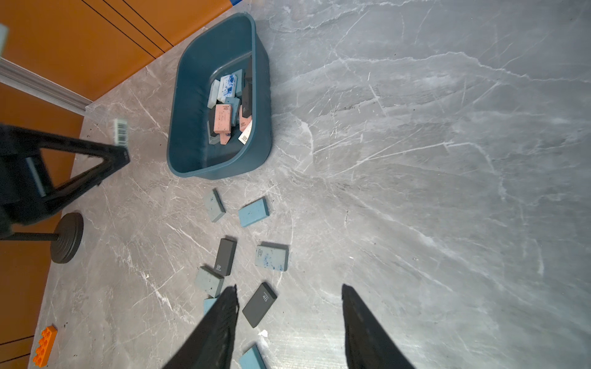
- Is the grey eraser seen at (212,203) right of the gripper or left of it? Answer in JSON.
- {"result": "left"}
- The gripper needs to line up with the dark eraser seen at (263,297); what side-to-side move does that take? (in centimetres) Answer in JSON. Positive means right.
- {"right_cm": -3.3}
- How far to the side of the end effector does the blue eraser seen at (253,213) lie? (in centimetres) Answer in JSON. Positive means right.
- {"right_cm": -5.3}
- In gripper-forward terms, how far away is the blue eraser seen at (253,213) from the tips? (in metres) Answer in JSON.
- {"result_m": 0.183}
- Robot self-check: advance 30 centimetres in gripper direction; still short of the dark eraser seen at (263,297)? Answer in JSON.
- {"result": false}
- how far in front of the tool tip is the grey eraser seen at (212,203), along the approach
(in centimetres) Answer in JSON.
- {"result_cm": 21.9}
